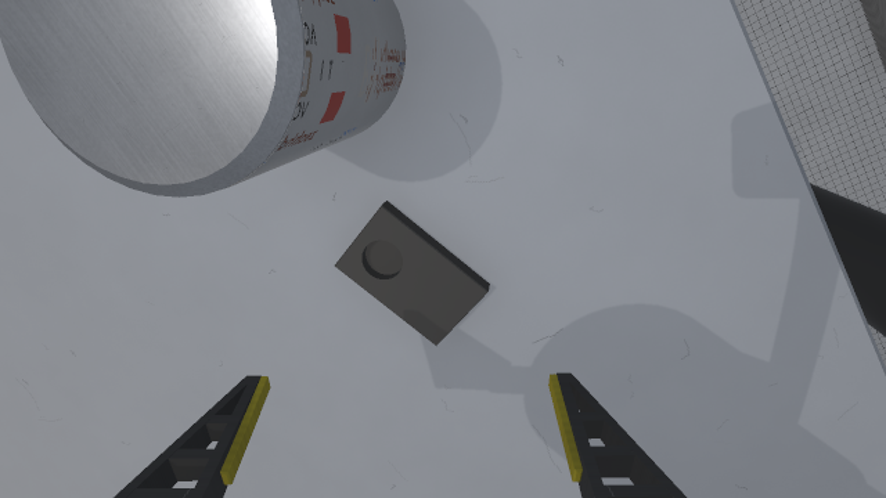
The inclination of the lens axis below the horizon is 69 degrees.
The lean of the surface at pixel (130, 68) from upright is 90 degrees.
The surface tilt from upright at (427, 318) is 90 degrees.
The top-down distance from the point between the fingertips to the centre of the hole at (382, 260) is 3 centimeters.
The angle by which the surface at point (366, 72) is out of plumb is 0 degrees.
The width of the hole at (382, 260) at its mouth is 2 centimeters.
